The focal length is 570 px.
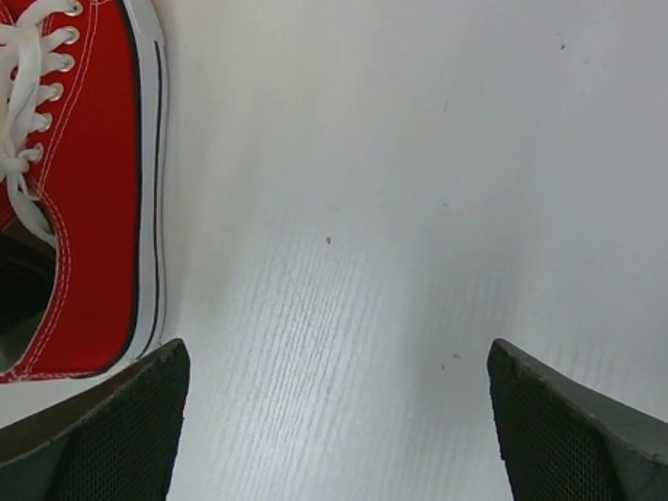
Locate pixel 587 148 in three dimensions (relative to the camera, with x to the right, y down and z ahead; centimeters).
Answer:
(11.6, -4.7, 26.0)

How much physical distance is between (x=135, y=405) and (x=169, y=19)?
269mm

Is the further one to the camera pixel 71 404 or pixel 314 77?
pixel 314 77

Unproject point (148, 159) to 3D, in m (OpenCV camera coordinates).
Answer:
(-0.094, -0.046, 0.293)

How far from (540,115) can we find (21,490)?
256mm

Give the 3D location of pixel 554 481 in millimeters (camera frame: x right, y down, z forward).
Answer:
(40, 42, 101)

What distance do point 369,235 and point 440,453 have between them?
0.109 metres

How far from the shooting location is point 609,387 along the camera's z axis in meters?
0.245

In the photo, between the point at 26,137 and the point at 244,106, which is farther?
the point at 244,106

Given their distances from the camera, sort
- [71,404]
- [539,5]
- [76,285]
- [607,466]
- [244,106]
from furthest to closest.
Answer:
[244,106]
[539,5]
[76,285]
[71,404]
[607,466]

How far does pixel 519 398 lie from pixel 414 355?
14.6 cm

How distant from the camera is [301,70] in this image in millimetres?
299

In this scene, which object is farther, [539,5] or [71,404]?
[539,5]

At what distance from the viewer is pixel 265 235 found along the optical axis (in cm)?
29.3

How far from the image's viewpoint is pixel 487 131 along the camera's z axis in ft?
0.892

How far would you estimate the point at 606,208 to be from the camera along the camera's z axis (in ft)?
0.835

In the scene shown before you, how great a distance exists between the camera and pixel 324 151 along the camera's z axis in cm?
29.0

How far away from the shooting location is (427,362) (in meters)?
0.266

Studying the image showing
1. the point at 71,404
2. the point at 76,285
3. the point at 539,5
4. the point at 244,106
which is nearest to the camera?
the point at 71,404

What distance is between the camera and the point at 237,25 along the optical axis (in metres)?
0.311

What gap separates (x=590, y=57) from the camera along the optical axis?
0.264 metres

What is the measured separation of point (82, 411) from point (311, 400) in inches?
7.43

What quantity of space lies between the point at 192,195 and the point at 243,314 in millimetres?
70
